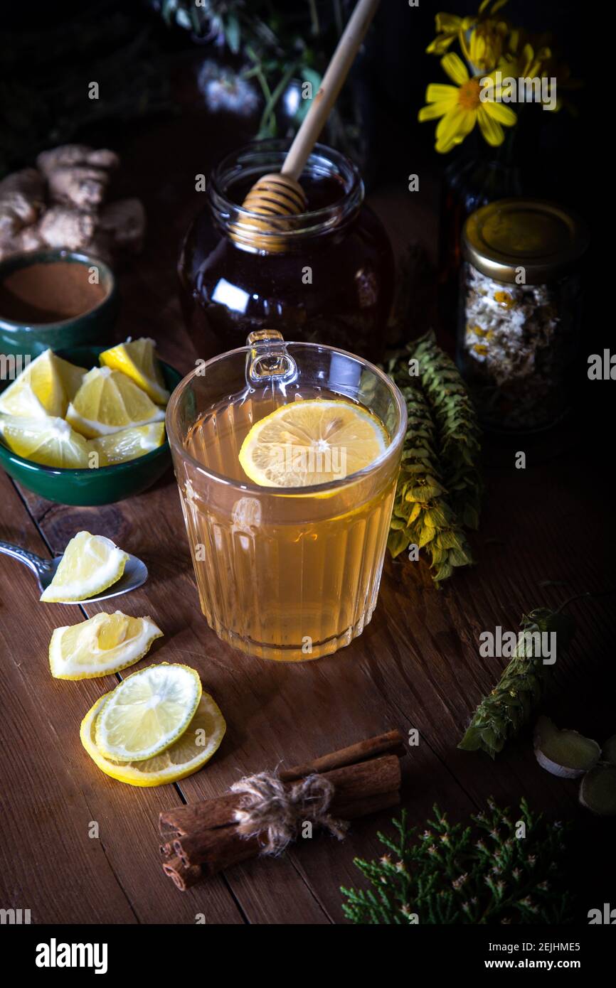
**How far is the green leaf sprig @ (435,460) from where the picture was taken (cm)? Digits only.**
60.2

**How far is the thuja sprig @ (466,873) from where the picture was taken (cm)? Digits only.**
50.9

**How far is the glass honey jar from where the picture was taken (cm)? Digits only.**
63.2

